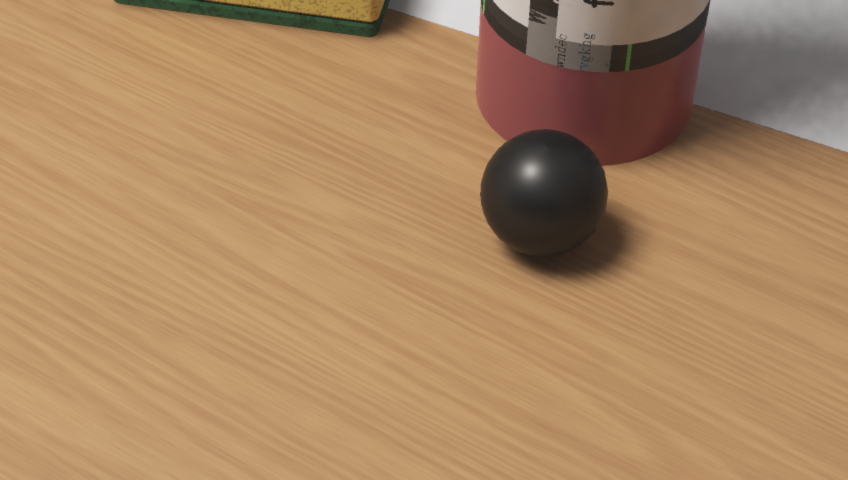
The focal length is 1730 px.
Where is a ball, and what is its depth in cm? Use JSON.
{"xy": [544, 193], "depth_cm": 52.1}
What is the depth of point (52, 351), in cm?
51.6
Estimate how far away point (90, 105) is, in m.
0.598
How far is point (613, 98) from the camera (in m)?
0.561
